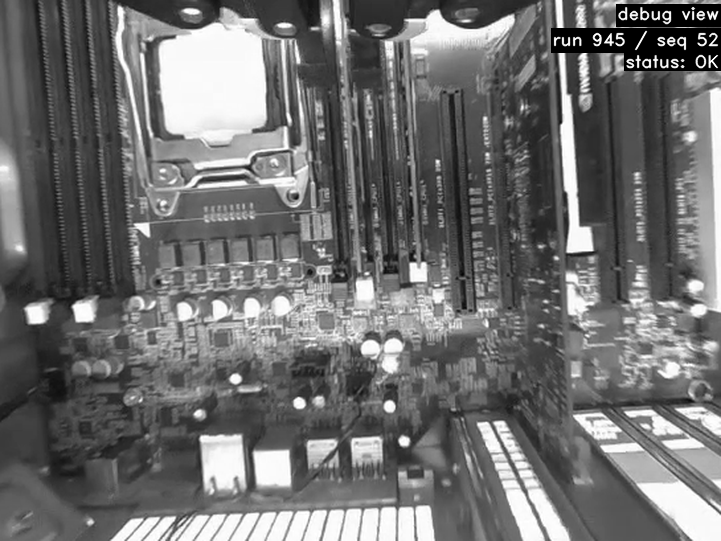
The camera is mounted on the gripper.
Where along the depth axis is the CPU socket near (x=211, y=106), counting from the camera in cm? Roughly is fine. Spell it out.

Twenty-one centimetres

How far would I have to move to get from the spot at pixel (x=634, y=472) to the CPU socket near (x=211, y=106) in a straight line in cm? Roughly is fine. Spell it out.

Twenty centimetres

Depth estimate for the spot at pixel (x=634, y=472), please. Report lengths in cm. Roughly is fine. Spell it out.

Sixteen centimetres

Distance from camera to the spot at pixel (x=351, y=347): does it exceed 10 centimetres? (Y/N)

Y

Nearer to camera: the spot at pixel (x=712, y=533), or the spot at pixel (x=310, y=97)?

The spot at pixel (x=712, y=533)

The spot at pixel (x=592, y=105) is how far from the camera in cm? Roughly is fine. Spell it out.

Fifteen centimetres

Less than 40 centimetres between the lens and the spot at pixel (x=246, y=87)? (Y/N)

Y

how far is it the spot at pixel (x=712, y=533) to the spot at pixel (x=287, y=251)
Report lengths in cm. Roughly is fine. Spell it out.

Seventeen centimetres

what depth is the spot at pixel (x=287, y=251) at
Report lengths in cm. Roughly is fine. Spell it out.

Twenty-two centimetres

